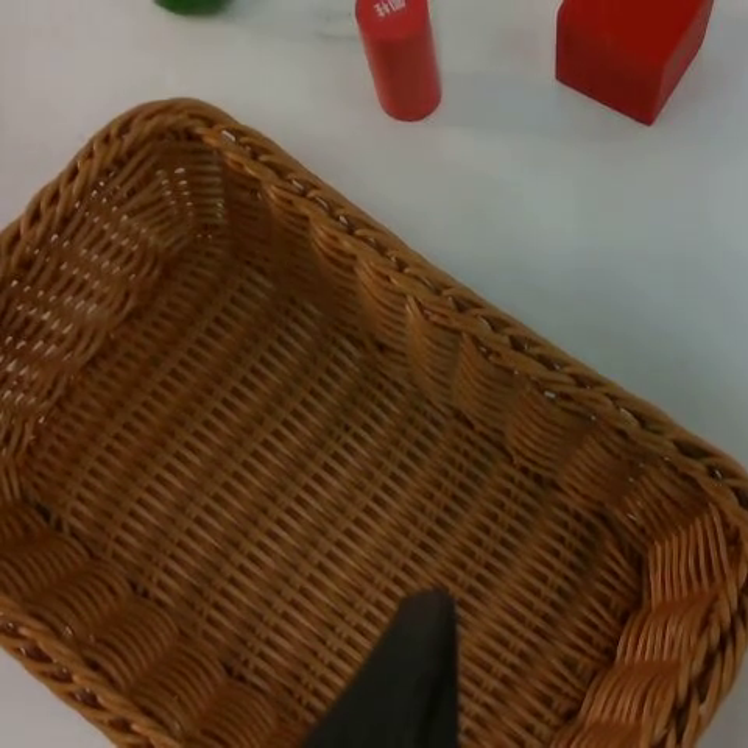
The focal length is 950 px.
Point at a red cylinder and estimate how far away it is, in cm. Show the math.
Pixel: (399, 56)
Opposite edges: (368, 63), (435, 53)
Apparent span = sqrt((435 - 368)^2 + (63 - 53)^2) = 68 px
True span: about 2.8 cm
Depth = focal length * true span / apparent span = 950 * 2.8 / 68 = 39.1 cm
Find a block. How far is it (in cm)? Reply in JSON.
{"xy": [630, 49], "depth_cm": 38.2}
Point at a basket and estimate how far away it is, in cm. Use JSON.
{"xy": [360, 466], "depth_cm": 37.4}
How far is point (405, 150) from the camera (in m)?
0.425
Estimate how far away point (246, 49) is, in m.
0.444
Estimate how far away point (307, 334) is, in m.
0.390
